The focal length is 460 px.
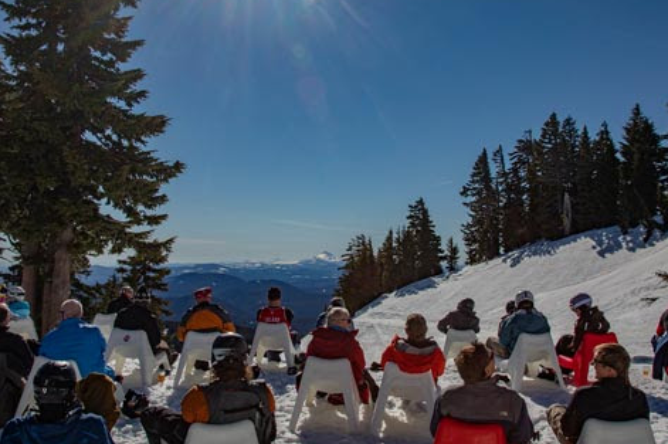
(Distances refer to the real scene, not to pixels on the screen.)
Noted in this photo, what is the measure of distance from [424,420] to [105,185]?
11454 mm

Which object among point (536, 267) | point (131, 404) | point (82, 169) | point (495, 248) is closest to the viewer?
point (131, 404)

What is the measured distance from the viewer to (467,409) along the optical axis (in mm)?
3836

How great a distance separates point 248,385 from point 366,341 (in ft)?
44.3

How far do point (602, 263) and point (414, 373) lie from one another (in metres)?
28.0

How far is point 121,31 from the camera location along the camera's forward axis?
1600 centimetres

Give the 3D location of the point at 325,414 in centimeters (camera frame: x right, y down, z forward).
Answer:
(-11, 264, 655)

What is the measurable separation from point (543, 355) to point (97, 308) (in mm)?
16729

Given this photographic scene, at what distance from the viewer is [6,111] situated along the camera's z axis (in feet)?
47.1

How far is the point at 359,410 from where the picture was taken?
20.8 ft

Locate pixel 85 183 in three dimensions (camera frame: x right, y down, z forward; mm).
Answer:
(-7218, -1136, 13690)

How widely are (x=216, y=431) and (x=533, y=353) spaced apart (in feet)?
18.7

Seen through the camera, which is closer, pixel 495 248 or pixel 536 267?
pixel 536 267

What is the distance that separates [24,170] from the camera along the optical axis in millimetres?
13274

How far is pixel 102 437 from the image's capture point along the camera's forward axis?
142 inches

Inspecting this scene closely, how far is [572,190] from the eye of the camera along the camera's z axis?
140ft

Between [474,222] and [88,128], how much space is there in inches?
1830

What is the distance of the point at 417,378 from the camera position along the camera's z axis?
5.76 m

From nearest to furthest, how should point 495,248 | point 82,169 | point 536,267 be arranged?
1. point 82,169
2. point 536,267
3. point 495,248

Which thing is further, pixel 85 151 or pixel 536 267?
pixel 536 267

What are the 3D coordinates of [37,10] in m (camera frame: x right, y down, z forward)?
(-9.62, -6.88, 14.99)

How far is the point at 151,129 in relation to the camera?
50.7 feet

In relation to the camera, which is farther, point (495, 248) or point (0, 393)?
point (495, 248)
